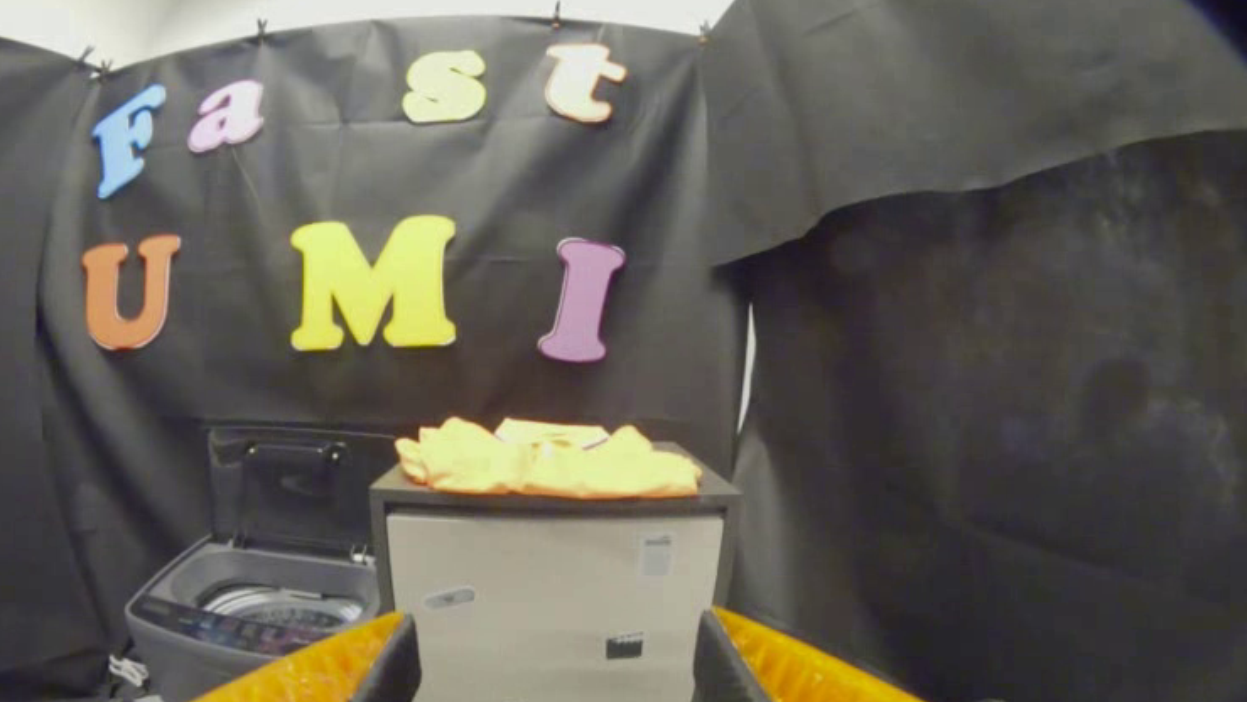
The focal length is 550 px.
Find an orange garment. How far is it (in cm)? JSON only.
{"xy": [550, 461], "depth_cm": 61.9}
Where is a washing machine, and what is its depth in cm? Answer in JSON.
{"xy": [265, 588], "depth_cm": 78.7}
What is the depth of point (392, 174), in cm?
102.9
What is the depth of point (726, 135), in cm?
96.1
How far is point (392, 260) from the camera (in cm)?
106.0
